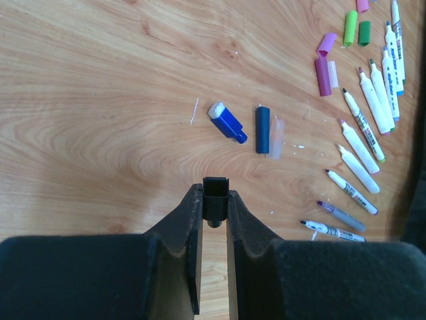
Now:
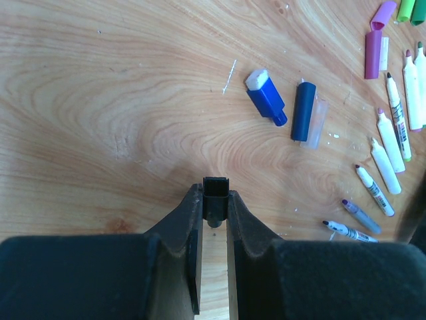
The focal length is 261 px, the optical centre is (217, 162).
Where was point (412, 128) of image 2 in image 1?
[381, 132]
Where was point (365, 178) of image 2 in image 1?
[337, 180]
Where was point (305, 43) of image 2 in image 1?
[257, 76]
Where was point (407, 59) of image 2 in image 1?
[360, 74]
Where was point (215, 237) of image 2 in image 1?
hidden
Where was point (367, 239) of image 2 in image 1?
[351, 236]
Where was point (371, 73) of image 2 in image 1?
[324, 91]
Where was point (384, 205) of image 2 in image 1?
[364, 203]
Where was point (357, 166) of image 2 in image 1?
[327, 170]
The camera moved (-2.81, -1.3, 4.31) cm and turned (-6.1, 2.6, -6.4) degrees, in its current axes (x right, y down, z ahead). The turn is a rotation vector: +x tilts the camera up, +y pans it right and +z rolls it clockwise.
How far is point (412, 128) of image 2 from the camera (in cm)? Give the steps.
In image 1: (381, 132)
Lens distortion: small
Corrected for the turn = (381, 132) rotated by (6.1, -2.6, 6.4) degrees = (371, 122)
Disparity in x = 371 - 412 = -41 px
Pixels from centre = 371 - 217 = 154 px
Depth = (focal length * move right - pixels from centre * move ahead) / disparity = (261 * (-2.81) - 154 * 4.31) / (-41) = (-733.41 - 663.74) / (-41) = -1397.15 / (-41) = 34.1 cm
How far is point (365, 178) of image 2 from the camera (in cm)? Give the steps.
In image 1: (337, 180)
Lens distortion: small
Corrected for the turn = (337, 180) rotated by (6.1, -2.6, 6.4) degrees = (321, 164)
Disparity in x = 321 - 365 = -44 px
Pixels from centre = 321 - 217 = 104 px
Depth = (focal length * move right - pixels from centre * move ahead) / disparity = (261 * (-2.81) - 104 * 4.31) / (-44) = (-733.41 - 448.24) / (-44) = -1181.65 / (-44) = 26.9 cm
